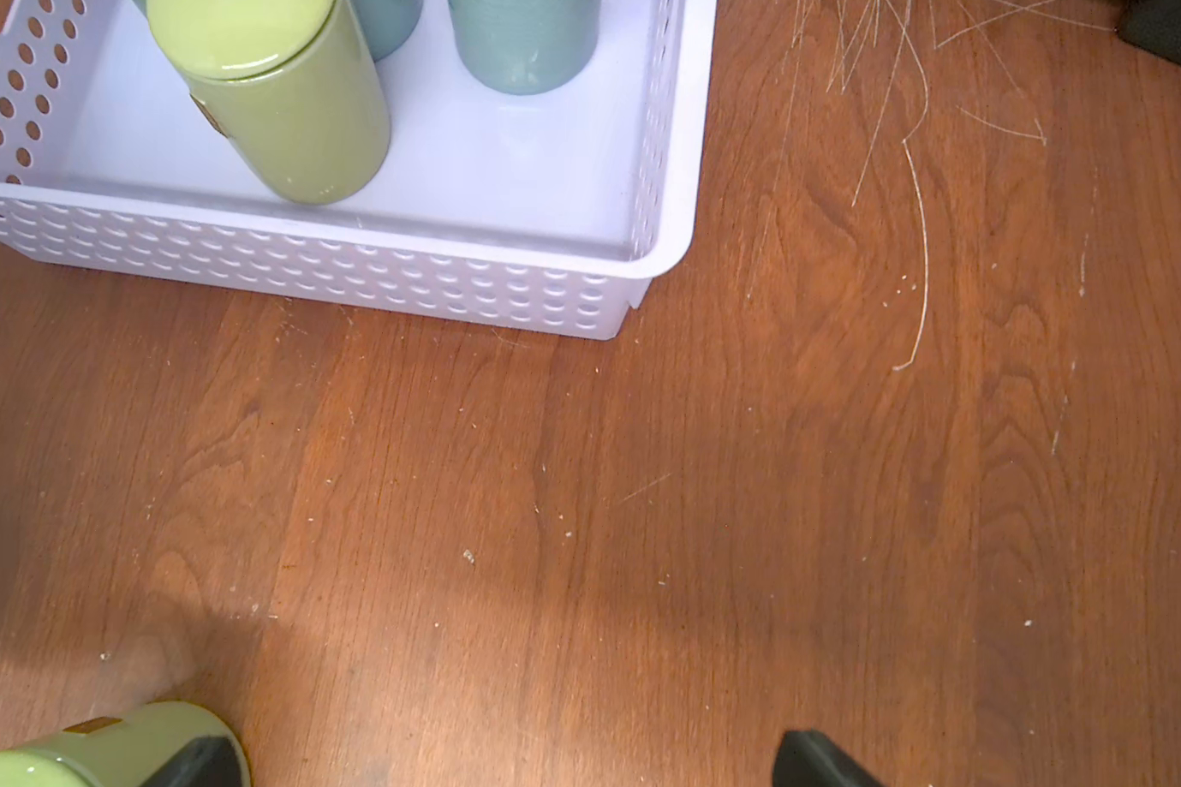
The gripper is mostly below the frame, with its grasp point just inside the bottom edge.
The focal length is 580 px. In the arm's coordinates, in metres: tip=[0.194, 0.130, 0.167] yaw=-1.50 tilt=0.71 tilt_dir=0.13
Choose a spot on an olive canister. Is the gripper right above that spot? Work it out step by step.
Olive canister: pixel (254, 28)
Where the gripper would land: (534, 666)
Error right in the image ≈ -0.105 m
Error up in the image ≈ 0.219 m
Image right, in the arm's axes = (cos(yaw), sin(yaw)) = (cos(-1.50), sin(-1.50)) = (0.071, -0.997)
Image up, in the arm's axes = (-sin(yaw), cos(yaw)) = (0.997, 0.071)
Move = error right × image right + error up × image up = -0.105 × (0.071, -0.997) + 0.219 × (0.997, 0.071) = (0.211, 0.120) m
Target = tip + move = (0.194, 0.130) + (0.211, 0.120) = (0.405, 0.250) m
Length of the move = √(0.211² + 0.120²) = 0.243 m
Lined up (within 0.02 m)? 0.243 ≥ 0.02, so no
